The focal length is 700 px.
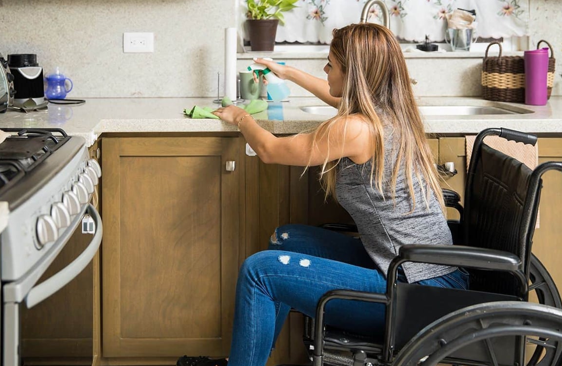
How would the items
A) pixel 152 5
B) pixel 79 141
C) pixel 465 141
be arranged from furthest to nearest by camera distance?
1. pixel 152 5
2. pixel 465 141
3. pixel 79 141

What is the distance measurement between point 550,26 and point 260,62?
125 cm

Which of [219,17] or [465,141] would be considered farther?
[219,17]

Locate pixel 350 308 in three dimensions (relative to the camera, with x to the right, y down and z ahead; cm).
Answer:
(16, 29, 161)

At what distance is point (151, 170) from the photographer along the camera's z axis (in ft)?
7.19

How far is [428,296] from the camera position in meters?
1.57

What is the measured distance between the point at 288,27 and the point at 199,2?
416 millimetres

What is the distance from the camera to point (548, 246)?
217 centimetres

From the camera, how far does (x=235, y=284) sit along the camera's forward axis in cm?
225

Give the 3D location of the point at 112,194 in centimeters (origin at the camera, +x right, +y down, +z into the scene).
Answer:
(-53, 4, 220)

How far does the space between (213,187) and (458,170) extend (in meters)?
0.76

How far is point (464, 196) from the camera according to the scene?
1.95 m

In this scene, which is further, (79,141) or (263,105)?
(263,105)

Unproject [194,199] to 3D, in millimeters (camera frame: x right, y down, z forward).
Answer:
(-273, 51, 2212)

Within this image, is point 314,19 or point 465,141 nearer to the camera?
point 465,141

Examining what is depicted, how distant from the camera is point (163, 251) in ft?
7.34

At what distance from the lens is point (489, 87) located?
8.73 ft

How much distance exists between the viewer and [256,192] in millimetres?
2203

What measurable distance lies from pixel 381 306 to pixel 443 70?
1.47 metres

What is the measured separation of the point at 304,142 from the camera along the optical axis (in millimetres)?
1754

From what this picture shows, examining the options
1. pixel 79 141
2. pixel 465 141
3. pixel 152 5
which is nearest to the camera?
pixel 79 141

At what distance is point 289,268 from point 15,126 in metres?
0.92

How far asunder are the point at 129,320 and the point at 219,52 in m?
1.10
